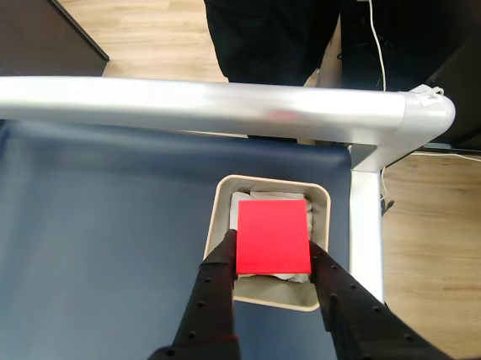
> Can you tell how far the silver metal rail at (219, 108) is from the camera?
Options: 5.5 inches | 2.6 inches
5.5 inches
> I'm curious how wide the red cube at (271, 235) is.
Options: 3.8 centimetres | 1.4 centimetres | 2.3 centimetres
3.8 centimetres
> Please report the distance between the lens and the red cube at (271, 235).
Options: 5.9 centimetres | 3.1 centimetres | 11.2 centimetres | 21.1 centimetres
11.2 centimetres
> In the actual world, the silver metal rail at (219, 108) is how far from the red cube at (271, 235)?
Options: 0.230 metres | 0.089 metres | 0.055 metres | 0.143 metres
0.089 metres
